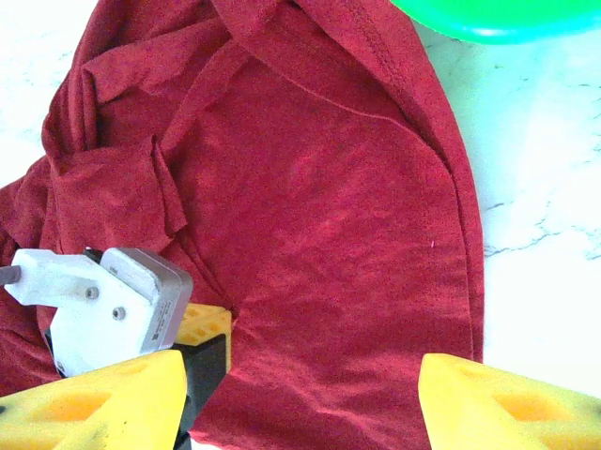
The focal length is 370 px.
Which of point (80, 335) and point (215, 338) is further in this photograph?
point (215, 338)

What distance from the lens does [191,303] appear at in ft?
0.954

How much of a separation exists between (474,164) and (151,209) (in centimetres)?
23.3

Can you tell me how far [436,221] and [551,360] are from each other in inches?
3.78

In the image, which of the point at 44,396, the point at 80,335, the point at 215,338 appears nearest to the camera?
the point at 44,396

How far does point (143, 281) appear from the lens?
16.3cm

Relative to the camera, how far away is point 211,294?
280 millimetres

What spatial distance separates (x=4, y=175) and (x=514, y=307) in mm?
483

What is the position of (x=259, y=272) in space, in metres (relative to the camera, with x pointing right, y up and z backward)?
(-0.029, -0.032, -0.266)

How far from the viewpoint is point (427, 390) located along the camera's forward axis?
0.289ft

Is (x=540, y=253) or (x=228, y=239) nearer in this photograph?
(x=540, y=253)

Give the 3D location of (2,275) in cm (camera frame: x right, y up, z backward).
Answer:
(-13.2, -2.1, -16.2)

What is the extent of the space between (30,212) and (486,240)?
38.9 cm

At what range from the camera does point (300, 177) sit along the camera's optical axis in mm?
247

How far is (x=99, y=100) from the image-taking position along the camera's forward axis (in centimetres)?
30.4

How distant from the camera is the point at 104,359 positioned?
168 mm

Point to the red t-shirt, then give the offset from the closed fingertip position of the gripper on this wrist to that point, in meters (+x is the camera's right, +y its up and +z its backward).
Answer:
(329, 206), offset (0.018, 0.050, -0.148)

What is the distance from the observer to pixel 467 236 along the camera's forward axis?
0.206m
